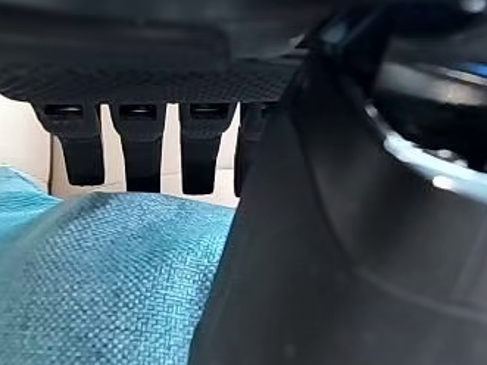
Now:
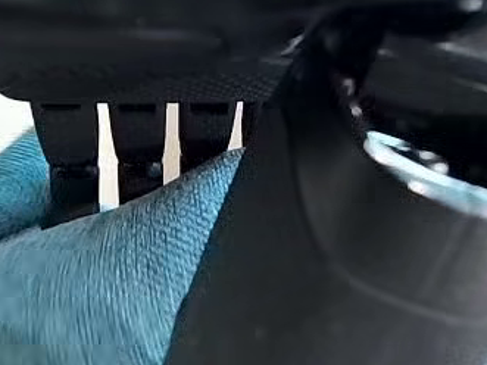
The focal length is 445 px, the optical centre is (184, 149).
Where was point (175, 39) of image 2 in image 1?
on the gripper
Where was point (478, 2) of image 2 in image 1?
on the gripper
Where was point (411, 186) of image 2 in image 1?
moved
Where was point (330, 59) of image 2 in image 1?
on the gripper
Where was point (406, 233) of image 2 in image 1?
on the gripper
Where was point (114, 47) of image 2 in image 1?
on the gripper
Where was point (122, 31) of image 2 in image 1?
on the gripper
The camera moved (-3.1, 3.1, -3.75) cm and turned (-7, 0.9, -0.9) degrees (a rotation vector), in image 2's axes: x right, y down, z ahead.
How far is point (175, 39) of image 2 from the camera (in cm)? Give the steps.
Same point in image 1: it moves with the camera, so can't triangulate
Depth by eye ≈ 6.5 cm
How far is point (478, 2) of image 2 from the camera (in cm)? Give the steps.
Same point in image 1: it moves with the camera, so can't triangulate
Depth by eye ≈ 5.8 cm
